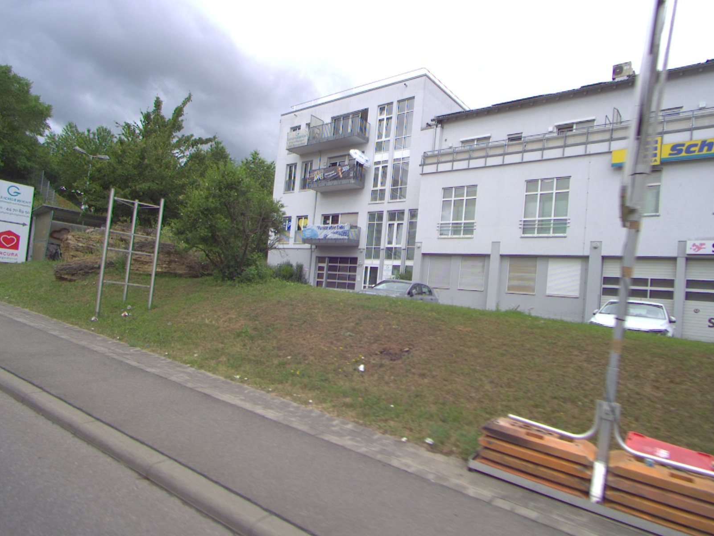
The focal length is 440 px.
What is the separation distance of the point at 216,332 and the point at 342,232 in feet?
81.4

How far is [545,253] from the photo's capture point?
22.6m

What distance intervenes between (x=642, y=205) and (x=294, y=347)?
488cm

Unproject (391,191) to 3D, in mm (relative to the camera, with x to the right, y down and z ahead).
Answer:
(2496, -5287, 31794)

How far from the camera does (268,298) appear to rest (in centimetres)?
880

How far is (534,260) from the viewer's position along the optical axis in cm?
2324

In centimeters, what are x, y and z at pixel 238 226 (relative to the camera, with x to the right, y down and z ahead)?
(-282, -96, 1063)

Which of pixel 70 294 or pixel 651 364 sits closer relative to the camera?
pixel 651 364

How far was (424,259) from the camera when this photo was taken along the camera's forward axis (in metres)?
27.5

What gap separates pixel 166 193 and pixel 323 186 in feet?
60.8

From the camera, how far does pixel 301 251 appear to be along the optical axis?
37.0 metres

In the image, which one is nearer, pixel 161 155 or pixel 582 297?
pixel 161 155

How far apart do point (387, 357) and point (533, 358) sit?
198 centimetres

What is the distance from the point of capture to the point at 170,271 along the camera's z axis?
11222mm

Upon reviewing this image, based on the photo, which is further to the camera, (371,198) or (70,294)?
(371,198)

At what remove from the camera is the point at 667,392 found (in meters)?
4.88

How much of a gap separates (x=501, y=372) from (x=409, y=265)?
2460 cm

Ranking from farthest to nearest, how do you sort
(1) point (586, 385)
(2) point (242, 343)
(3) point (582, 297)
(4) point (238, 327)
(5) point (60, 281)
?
(3) point (582, 297)
(5) point (60, 281)
(4) point (238, 327)
(2) point (242, 343)
(1) point (586, 385)

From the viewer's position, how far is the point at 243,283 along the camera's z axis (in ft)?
33.2

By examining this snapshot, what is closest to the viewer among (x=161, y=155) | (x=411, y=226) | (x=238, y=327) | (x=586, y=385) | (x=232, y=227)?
(x=586, y=385)

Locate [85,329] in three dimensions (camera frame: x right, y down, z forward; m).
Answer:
(-4.66, 1.01, 7.61)

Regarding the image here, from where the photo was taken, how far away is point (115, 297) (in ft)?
32.6

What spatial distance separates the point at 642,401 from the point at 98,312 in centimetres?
890
